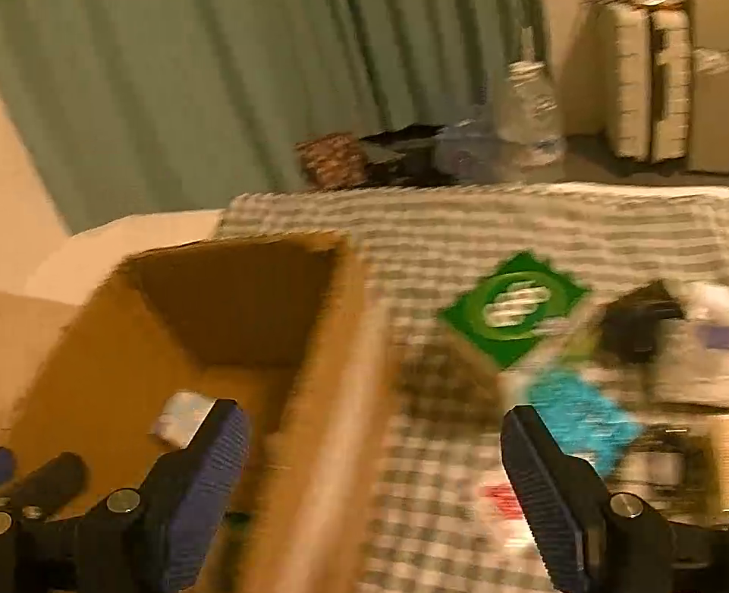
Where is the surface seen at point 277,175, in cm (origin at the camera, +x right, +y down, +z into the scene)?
(-28.6, -39.3, 147.6)

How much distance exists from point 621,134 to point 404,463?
1610 millimetres

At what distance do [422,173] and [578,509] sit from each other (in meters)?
1.789

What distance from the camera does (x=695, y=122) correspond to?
4.253ft

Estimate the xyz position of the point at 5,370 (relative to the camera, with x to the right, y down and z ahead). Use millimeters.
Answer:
(-339, 71, 341)

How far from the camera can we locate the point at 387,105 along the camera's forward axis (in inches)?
82.34

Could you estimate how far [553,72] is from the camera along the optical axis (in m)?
1.721

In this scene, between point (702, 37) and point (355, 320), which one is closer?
point (355, 320)

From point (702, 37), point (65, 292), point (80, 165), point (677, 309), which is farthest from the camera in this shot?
point (702, 37)

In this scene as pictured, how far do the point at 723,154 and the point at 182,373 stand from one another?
1.895 metres

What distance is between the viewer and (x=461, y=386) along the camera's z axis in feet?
1.198

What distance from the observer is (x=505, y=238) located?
0.456 m

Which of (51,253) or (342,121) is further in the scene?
(342,121)

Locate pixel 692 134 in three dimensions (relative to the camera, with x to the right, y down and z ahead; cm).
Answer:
(120.8, -59.4, 133.4)

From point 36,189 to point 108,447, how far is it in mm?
593

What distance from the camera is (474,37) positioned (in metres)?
1.767

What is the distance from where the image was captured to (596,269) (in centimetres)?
40.4

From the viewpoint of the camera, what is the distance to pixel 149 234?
2.211 ft

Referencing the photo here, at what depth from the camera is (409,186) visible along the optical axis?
1.722 metres

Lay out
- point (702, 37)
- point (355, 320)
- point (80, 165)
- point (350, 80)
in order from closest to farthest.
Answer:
point (355, 320)
point (80, 165)
point (702, 37)
point (350, 80)

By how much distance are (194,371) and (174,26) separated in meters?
1.012

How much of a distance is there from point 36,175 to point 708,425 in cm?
98.3

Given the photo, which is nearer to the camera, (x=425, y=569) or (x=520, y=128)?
(x=425, y=569)
